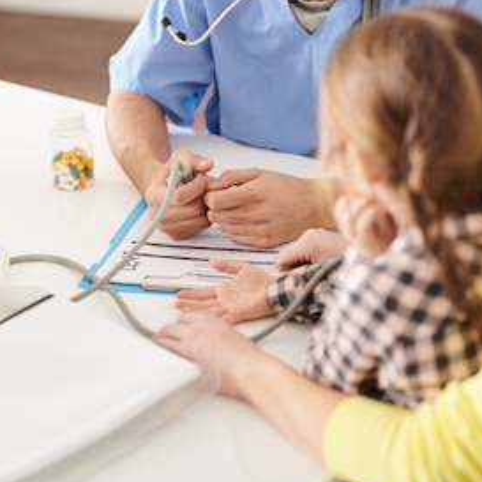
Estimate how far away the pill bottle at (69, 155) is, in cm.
152.2
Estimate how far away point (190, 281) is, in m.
1.30
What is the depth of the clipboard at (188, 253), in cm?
136.3
